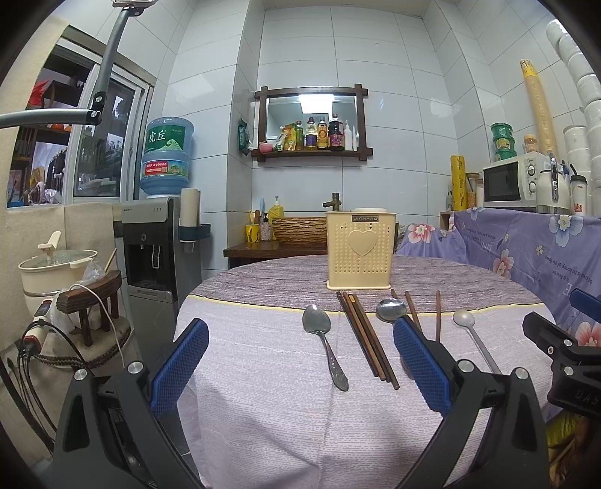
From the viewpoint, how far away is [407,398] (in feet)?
0.503

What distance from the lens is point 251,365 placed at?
216mm

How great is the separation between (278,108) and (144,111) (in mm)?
909

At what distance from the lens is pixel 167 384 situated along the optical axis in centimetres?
6.2

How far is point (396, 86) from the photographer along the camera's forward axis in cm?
126.1

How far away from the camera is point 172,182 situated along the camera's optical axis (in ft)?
3.070

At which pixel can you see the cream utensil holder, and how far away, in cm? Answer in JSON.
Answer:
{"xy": [361, 250], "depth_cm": 44.2}

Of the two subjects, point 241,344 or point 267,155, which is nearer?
point 241,344

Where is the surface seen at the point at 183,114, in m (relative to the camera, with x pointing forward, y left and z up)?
(1.046, 0.685, 0.808)

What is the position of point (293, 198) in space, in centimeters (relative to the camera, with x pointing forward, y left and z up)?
(146.6, 4.7, 35.1)

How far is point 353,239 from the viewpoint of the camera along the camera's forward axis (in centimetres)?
43.9

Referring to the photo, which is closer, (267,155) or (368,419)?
(368,419)

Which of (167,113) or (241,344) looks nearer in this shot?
(241,344)

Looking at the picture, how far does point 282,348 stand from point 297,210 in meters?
1.283

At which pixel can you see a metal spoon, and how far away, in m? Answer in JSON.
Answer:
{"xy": [324, 344], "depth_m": 0.254}

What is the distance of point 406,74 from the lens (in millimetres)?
1229

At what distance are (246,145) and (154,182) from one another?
55.1 centimetres

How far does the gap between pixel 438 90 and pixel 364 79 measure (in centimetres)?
61.9

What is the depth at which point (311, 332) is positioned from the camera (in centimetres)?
28.6
